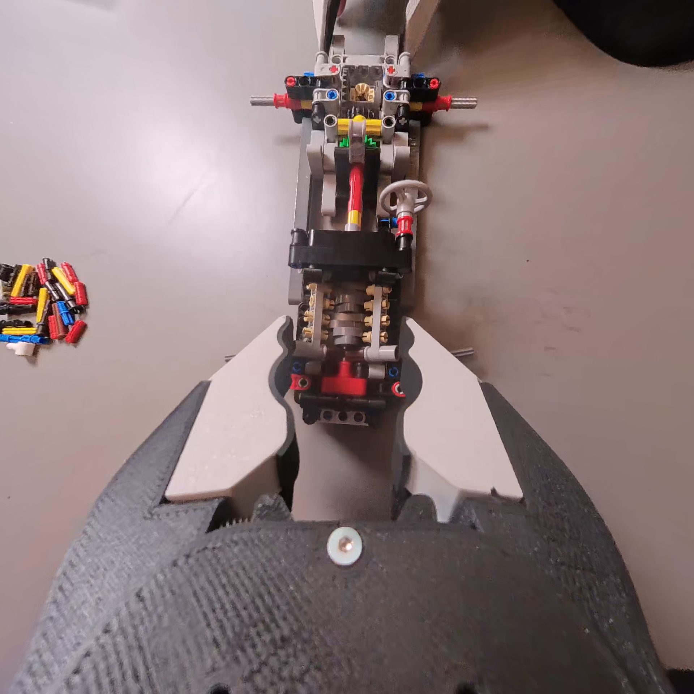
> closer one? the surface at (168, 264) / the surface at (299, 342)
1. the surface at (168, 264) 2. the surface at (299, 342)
2
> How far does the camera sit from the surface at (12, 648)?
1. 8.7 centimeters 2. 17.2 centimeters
2
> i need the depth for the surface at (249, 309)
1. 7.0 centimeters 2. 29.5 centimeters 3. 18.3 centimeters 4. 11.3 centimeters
3
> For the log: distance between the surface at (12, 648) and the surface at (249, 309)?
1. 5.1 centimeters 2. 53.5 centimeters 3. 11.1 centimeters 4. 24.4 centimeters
4
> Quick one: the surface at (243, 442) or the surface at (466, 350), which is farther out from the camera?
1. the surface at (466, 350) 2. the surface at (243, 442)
1
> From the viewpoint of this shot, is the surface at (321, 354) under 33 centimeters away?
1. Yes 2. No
1
